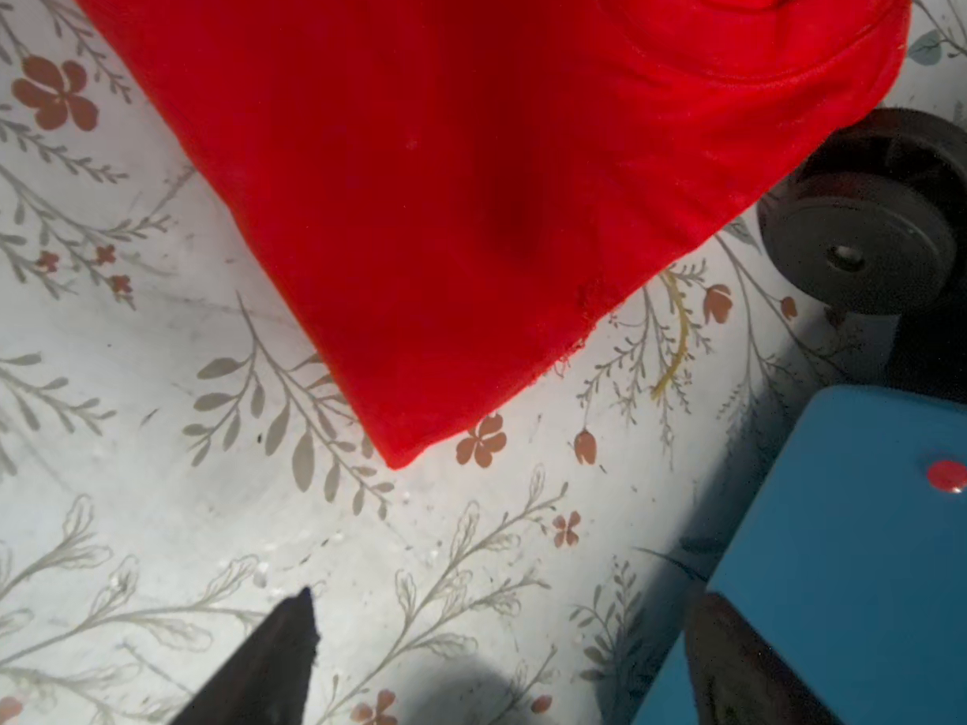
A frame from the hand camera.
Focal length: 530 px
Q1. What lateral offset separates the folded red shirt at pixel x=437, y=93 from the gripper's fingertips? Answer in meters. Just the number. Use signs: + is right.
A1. -0.013

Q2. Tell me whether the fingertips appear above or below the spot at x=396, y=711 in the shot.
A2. above

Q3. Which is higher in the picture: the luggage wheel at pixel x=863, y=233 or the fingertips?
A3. the luggage wheel at pixel x=863, y=233

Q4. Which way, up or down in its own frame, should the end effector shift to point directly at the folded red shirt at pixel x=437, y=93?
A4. up

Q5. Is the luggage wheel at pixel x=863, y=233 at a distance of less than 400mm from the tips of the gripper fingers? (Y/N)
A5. Y

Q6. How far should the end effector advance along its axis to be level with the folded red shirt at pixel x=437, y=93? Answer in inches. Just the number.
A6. 3.1

